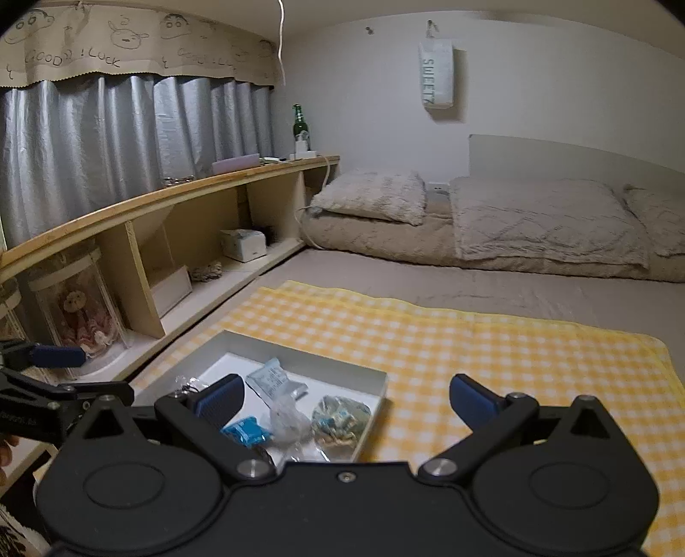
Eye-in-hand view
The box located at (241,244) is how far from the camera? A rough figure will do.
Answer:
About 0.93 metres.
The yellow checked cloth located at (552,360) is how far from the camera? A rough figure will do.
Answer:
About 0.50 metres.
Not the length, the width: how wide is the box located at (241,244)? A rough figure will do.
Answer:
About 0.10 metres.
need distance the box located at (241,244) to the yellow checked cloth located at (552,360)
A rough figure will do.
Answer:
About 0.88 metres.
